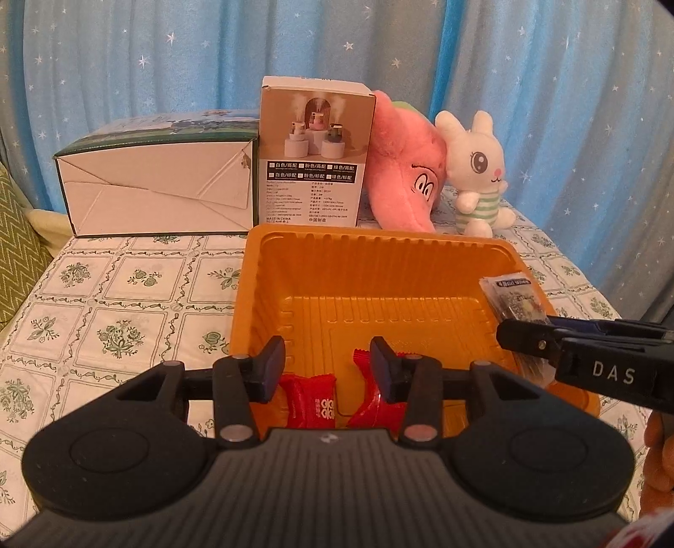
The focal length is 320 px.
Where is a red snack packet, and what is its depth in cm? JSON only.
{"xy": [310, 396], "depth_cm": 20.2}
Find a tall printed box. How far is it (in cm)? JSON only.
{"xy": [314, 124], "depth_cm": 34.0}
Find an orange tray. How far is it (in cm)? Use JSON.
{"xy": [326, 290], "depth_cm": 30.8}
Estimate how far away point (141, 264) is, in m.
0.32
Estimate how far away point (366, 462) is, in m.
0.05
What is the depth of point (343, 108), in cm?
33.3
